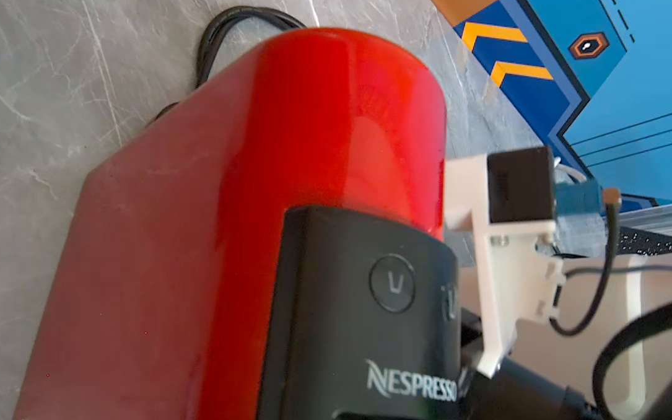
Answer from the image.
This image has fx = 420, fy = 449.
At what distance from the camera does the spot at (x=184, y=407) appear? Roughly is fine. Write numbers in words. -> ninety-four millimetres
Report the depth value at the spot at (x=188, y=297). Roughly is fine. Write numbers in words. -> one hundred nine millimetres
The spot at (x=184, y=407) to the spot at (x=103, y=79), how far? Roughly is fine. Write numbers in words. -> two hundred twenty-seven millimetres
